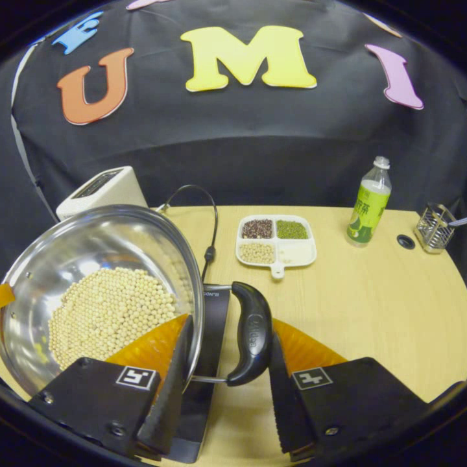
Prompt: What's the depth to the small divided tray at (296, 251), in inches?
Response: 15.3 inches, roughly.

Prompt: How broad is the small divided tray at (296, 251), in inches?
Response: 6.4 inches, roughly.

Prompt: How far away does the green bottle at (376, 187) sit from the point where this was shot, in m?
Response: 0.297 metres or so.

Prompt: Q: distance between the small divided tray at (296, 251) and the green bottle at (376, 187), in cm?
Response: 21.5 centimetres or so.

